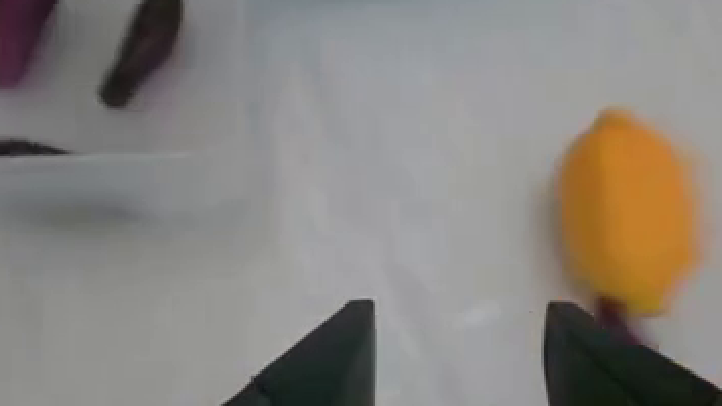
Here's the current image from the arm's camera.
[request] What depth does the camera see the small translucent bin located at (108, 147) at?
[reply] about 280 millimetres
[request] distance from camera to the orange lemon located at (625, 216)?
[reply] about 234 millimetres
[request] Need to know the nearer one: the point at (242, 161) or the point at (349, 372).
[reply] the point at (349, 372)
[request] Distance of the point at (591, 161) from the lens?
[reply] about 247 millimetres
